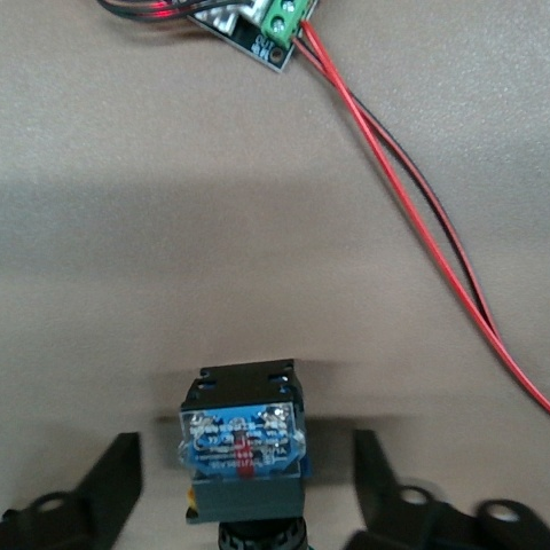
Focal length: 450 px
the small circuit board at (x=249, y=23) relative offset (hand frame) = right by 3 millimetres, up by 134 millimetres, back by 35 millimetres
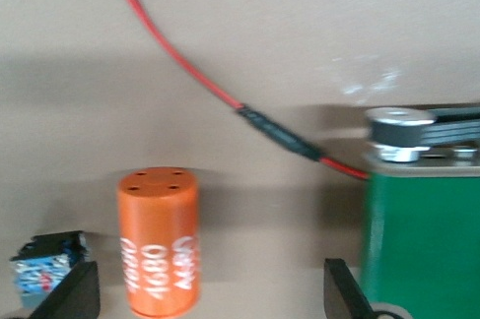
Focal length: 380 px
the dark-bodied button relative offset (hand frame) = right by 121 millimetres, up by 47 millimetres, forward by 24 millimetres
